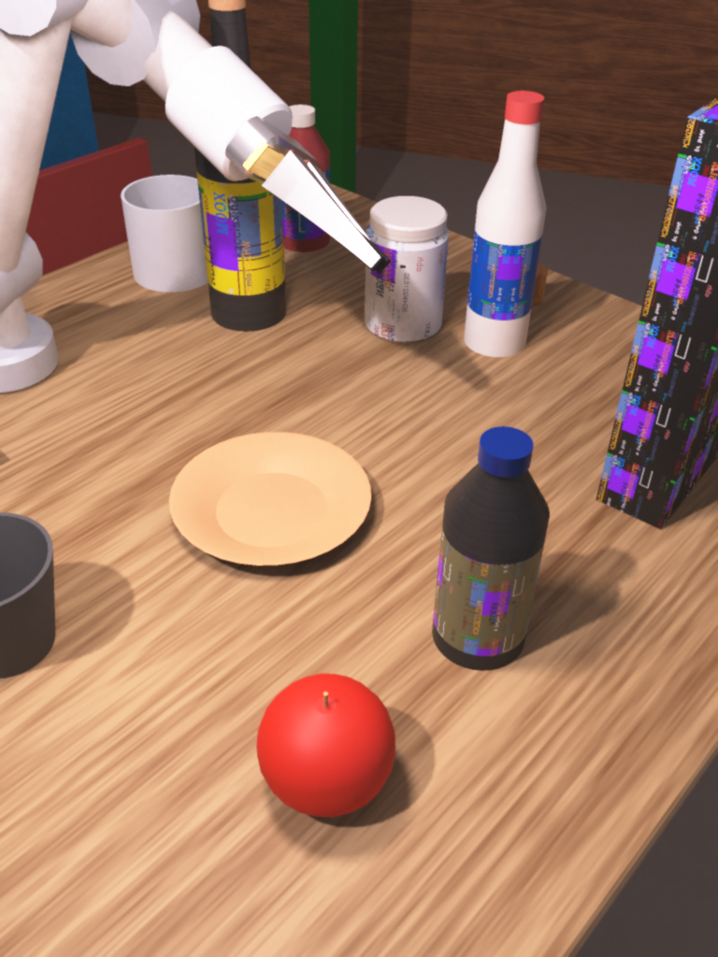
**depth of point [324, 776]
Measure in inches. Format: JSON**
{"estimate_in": 19}

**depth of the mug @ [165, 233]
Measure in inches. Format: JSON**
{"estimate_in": 37}

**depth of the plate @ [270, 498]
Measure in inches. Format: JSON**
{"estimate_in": 29}

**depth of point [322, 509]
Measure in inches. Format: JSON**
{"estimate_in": 28}

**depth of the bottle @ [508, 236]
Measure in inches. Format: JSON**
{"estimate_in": 32}

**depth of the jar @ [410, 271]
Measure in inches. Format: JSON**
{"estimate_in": 33}

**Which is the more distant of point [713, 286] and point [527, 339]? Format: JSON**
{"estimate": "point [527, 339]"}

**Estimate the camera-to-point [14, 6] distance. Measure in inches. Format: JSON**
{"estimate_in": 24}

